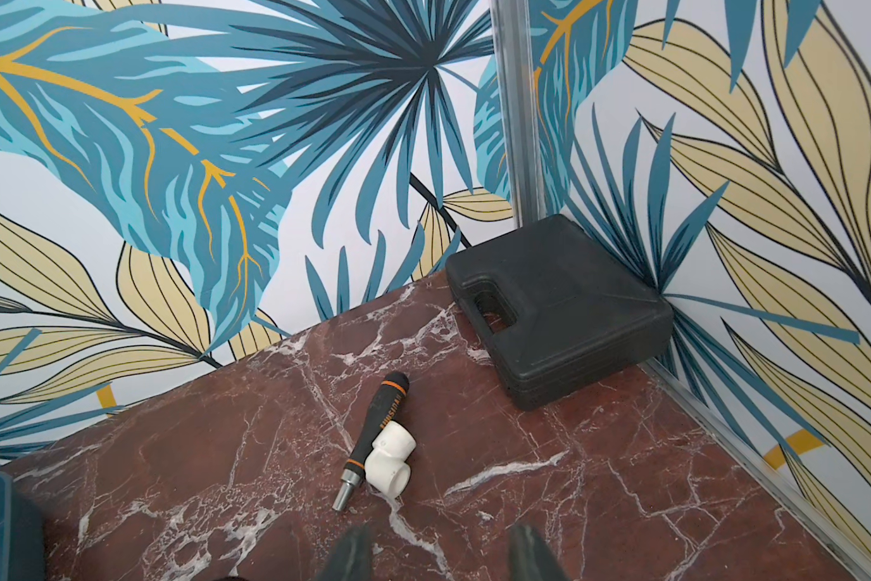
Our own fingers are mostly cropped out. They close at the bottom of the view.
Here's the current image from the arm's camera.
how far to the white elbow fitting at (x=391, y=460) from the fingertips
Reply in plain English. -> The gap from the gripper tips to the white elbow fitting at (x=391, y=460) is around 35.1 cm.
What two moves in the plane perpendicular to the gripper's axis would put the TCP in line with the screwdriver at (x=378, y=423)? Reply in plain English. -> The in-plane displacement from the gripper axis to the screwdriver at (x=378, y=423) amounts to 6.6 cm to the left and 23.2 cm down.
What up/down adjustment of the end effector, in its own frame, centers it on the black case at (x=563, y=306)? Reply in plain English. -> The up/down offset of the black case at (x=563, y=306) from the tool axis, in gripper coordinates, is 12.8 cm down.
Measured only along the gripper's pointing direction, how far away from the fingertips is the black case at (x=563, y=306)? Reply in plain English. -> The forward offset of the black case at (x=563, y=306) from the gripper's fingertips along the approach axis is 36.8 cm.
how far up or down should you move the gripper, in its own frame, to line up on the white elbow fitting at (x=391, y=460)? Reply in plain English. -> The up/down offset of the white elbow fitting at (x=391, y=460) from the tool axis, in gripper coordinates, is 23.5 cm down.
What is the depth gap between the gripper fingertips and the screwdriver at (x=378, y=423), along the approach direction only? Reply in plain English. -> Measured along the approach axis, the fingertips are short of the screwdriver at (x=378, y=423) by 30.5 cm.
